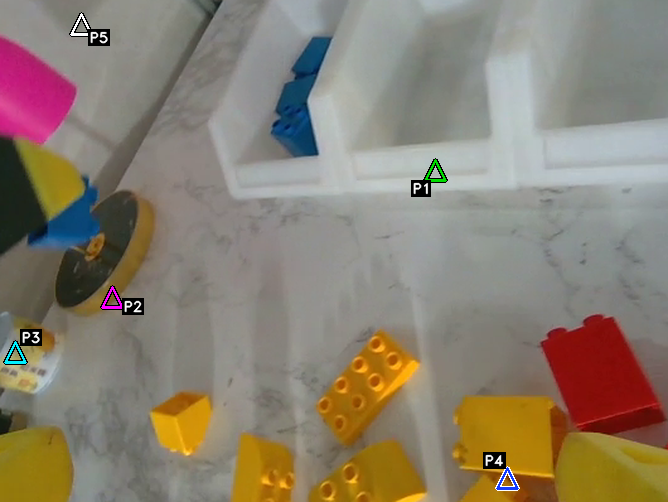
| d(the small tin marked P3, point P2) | 109 millimeters |
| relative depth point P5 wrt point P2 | 143 millimeters |
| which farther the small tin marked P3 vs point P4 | the small tin marked P3 |
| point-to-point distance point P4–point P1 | 169 millimeters |
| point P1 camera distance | 298 millimeters |
